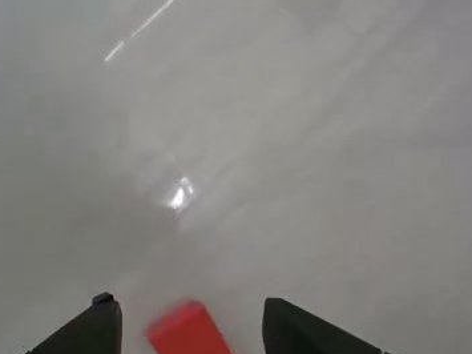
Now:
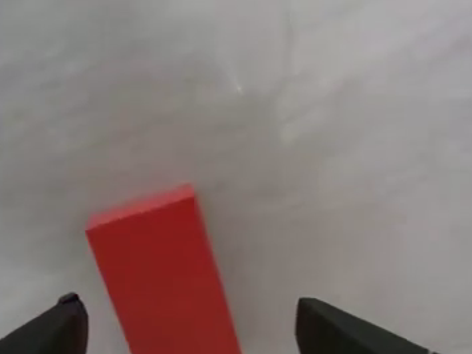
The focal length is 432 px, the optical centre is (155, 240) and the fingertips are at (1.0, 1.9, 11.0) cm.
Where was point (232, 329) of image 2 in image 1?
out of view
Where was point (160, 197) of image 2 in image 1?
[183, 311]
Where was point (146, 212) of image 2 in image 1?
[184, 321]
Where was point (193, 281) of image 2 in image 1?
[217, 353]
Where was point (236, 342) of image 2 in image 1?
out of view
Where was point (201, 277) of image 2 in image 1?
[220, 350]
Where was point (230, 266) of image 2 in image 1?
[231, 339]
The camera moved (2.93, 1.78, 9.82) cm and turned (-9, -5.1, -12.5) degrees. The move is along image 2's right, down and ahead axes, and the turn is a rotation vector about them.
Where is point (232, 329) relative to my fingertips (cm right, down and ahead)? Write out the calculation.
Match in image 1: out of view, so can't triangulate
Estimated depth ≈ 11.9 cm
Right of the camera = (x − centre x) × depth / focal length = (232 − 155) × 11.9 / 432 = 2.1 cm
Down from the camera = (y − centre y) × depth / focal length = (329 − 240) × 11.9 / 432 = 2.5 cm
Offset = (right, down, depth) − fingertips = (2.1, 2.5, 11.9) − (1.0, 1.9, 11.0) = (1.1, 0.6, 0.9) cm
Between the fingers? maybe
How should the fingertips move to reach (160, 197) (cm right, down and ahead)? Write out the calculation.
Match in image 1: (183, 311)
Lens distortion: small
Without the rotation = (183, 311) rotated by (9, 5.1, 12.5) degrees = (212, 252)
Disparity in y = 252 − 197 = 55 px
Pixels from centre = 252 − 240 = 12 px
Depth = (focal length × move down − pixels from centre × move ahead) / disparity = (432 × 1.78 − 12 × 9.82) / 55 = (768.96 − 117.84) / 55 = 651.12 / 55 = 11.8 cm
Right of the camera = (x − centre x) × depth / focal length = (160 − 155) × 11.8 / 432 = 0.1 cm
Down from the camera = (y − centre y) × depth / focal length = (197 − 240) × 11.8 / 432 = -1.2 cm
Offset = (right, down, depth) − fingertips = (0.1, -1.2, 11.8) − (1.0, 1.9, 11.0) = (-0.9, -3.1, 0.8) cm
Between the fingers? no
